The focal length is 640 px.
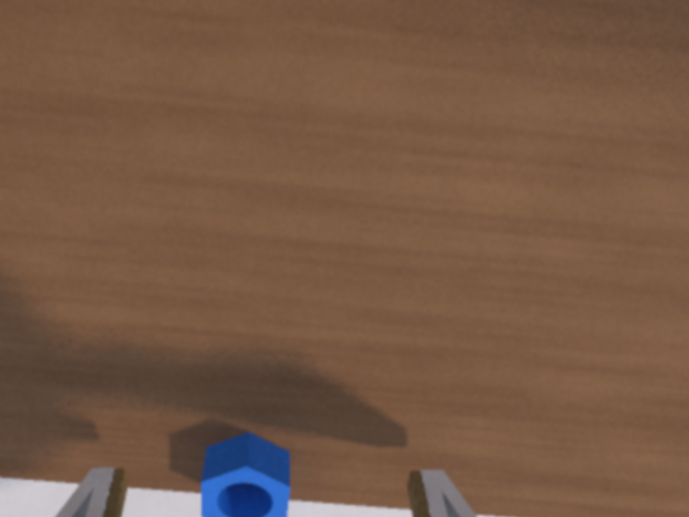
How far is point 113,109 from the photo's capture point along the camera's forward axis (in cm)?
10.5

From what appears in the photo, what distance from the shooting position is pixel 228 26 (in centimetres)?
10.0

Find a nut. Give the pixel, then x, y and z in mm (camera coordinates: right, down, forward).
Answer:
[245, 501], at (-23, 56, 148)

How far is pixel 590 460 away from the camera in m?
0.15

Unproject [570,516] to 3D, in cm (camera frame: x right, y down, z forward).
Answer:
(5.4, 6.2, 16.4)

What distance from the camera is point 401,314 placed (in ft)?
0.43

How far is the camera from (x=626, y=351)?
140mm

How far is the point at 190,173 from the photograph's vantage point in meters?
0.11

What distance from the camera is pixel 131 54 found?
0.10 meters

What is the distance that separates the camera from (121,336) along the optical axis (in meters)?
0.13

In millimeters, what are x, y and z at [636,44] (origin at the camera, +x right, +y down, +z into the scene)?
(47, -35, 108)
